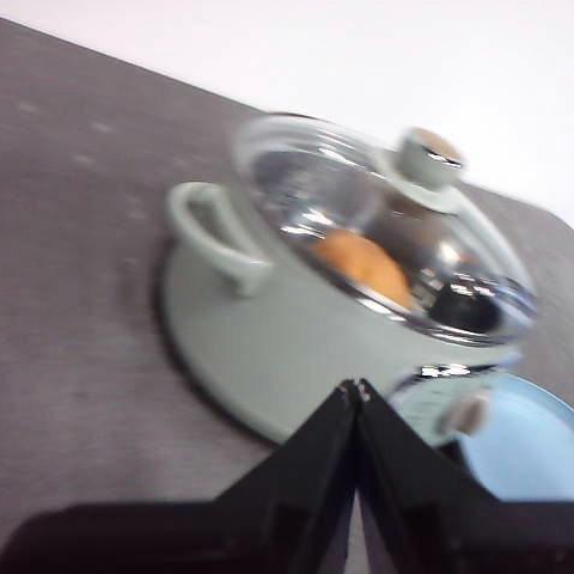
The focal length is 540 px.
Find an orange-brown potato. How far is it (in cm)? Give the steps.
Pixel: (364, 264)
Edge pixels: (325, 236), (411, 293)
Apparent size = sqrt((411 - 325)^2 + (293 - 236)^2) = 103 px
Real size: about 7.5 cm
Depth = focal length * real size / apparent size = 540 * 7.5 / 103 = 39.3 cm
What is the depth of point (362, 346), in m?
0.287
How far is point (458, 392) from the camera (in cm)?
31.2
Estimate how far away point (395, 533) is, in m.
0.078
